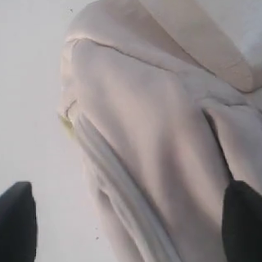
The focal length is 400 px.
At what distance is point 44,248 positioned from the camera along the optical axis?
34.1 centimetres

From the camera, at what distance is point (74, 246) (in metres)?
0.333

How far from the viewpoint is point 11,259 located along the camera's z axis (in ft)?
0.322

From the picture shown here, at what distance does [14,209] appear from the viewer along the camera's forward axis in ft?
0.327

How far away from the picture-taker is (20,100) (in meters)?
0.355

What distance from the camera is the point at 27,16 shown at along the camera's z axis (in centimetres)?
35.7

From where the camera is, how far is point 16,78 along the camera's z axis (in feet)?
1.174

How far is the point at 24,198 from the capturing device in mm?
106
